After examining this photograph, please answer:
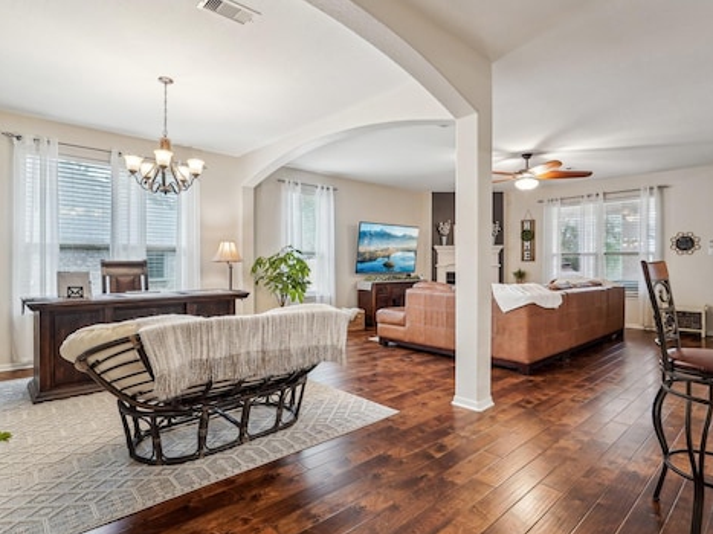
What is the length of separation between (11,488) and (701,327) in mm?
7928

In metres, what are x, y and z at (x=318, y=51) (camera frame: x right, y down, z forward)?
(-0.27, -1.55, 2.93)

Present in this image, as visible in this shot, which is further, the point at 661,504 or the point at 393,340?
the point at 393,340

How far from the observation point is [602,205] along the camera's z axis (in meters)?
7.18

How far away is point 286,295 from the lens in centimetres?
563

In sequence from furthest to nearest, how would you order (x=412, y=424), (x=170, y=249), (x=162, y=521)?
1. (x=170, y=249)
2. (x=412, y=424)
3. (x=162, y=521)

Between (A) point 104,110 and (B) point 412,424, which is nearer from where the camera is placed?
(B) point 412,424

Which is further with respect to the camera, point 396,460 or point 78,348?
point 396,460

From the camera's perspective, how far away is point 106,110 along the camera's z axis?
4059mm

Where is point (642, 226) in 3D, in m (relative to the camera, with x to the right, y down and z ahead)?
(4.66, -0.66, 6.79)

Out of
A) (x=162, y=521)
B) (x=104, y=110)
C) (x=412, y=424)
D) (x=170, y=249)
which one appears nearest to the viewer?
(x=162, y=521)

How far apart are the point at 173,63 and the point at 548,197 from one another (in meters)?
6.83

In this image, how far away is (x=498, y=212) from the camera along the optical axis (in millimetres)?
8275

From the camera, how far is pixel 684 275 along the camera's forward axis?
650cm

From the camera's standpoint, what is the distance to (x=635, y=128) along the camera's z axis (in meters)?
4.64

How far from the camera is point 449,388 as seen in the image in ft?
11.7

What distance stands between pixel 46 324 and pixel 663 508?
4.11 metres

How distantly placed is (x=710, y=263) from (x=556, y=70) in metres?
5.08

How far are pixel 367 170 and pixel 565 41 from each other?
4.05 m

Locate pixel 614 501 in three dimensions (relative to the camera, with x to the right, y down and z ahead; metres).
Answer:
(1.18, 1.07, 1.90)

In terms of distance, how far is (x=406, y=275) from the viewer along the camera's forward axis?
27.0 feet

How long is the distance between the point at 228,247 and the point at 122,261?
1243 millimetres

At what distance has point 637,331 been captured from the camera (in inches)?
258
